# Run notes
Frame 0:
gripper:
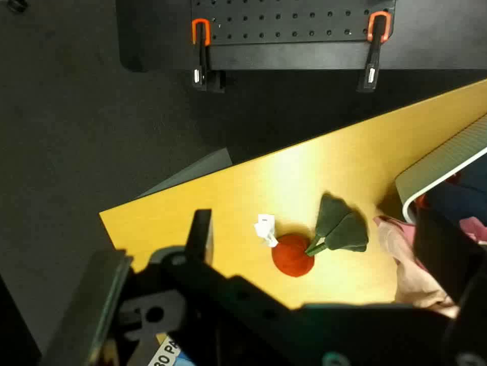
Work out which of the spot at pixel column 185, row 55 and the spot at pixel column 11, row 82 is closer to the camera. spot at pixel column 185, row 55
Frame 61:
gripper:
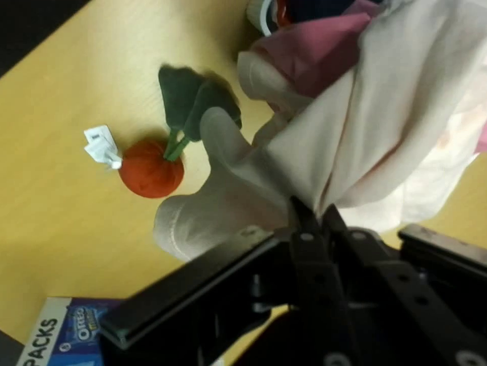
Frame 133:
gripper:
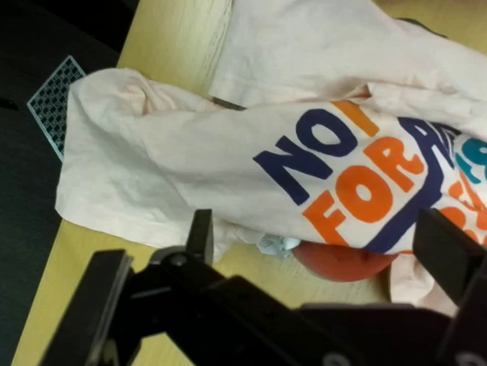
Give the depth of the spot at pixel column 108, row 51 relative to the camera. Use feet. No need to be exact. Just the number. 3
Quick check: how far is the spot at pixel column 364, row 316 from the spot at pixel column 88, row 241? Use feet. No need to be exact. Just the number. 1
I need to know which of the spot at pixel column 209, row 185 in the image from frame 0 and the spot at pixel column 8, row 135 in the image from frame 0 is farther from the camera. spot at pixel column 8, row 135 in the image from frame 0
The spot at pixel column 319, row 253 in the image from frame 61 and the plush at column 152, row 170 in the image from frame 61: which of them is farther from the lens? plush at column 152, row 170 in the image from frame 61
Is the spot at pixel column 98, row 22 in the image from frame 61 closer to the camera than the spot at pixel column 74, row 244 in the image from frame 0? Yes.
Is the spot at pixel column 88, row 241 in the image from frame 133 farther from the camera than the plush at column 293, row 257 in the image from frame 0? No.
